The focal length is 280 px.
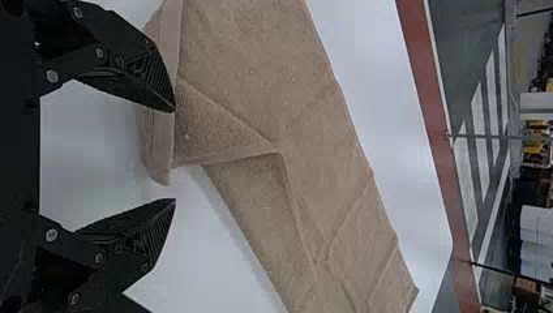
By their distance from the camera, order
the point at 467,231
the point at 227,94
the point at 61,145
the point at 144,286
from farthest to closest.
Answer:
the point at 467,231 > the point at 227,94 > the point at 144,286 > the point at 61,145

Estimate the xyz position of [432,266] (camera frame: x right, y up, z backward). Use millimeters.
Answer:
(437, -313, -786)

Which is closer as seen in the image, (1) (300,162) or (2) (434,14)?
(1) (300,162)

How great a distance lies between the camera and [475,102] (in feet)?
13.459

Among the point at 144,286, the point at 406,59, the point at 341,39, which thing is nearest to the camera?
the point at 144,286

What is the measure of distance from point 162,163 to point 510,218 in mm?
8951

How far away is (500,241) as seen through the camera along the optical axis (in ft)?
20.867

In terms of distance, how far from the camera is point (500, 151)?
566.8 centimetres

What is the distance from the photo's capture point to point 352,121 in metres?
0.449

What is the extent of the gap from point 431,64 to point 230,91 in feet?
10.194

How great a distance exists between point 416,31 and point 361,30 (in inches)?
99.17

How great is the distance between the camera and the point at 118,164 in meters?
0.227

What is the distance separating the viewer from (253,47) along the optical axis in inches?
11.93

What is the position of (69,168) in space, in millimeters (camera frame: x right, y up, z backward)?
(-151, -10, -205)

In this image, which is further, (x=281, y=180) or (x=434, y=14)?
(x=434, y=14)

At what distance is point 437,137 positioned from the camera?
3097 mm

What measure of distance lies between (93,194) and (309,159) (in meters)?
0.250

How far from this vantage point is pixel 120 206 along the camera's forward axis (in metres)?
0.231

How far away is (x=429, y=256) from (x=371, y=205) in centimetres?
40.2

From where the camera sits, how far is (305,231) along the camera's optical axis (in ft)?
1.272

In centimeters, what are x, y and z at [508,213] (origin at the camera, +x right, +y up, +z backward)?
(562.3, -141.1, -679.6)

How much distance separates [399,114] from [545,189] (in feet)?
29.945
